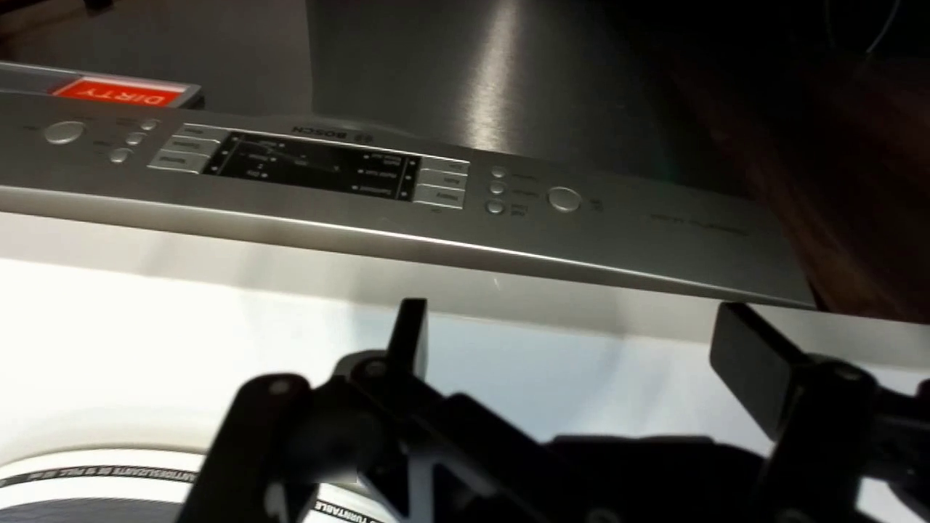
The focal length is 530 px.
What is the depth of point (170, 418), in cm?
32.2
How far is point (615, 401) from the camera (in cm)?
28.6
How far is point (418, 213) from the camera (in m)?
0.296
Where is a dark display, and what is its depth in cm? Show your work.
Pixel: (256, 157)
Edge pixels: (216, 151), (415, 178)
Size in pixels = √((415 - 216)² + (178 - 151)²) = 201 px
True size ≈ 11.8 cm
Depth = focal length · true size / size in pixels = 530 · 11.8 / 201 = 31.1 cm
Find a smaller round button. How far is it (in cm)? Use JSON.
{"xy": [495, 205], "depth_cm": 30.8}
